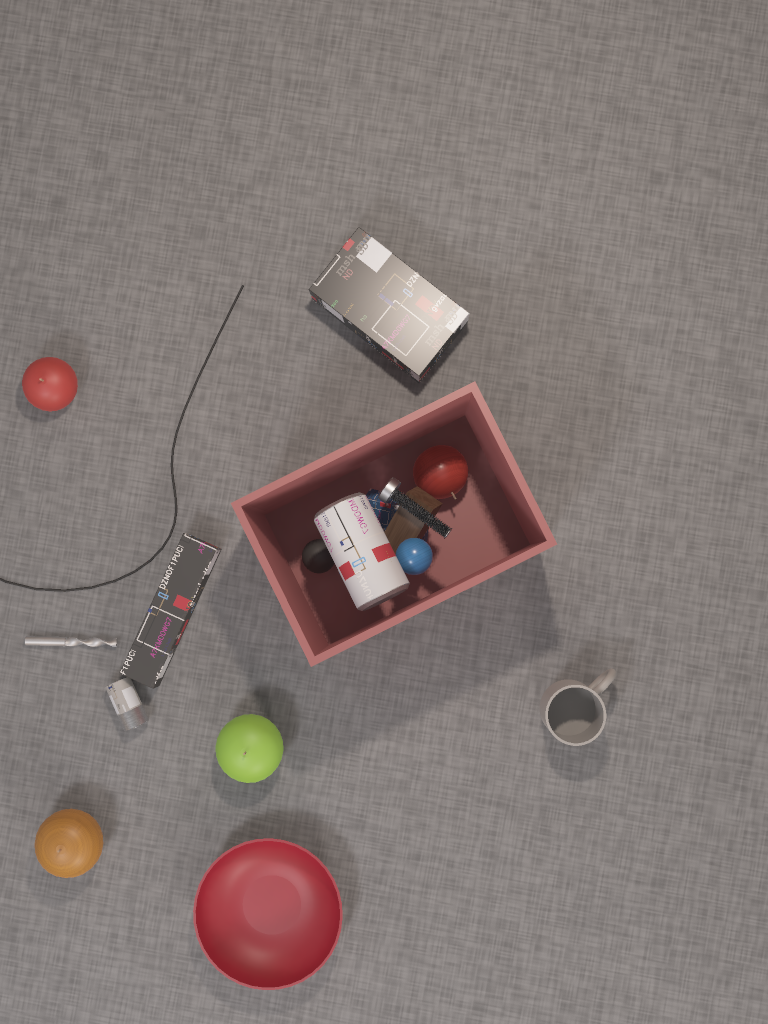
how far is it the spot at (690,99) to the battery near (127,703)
3.4 feet
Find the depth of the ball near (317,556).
5.2 feet
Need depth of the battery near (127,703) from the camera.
5.3 feet
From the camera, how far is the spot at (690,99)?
5.4 feet
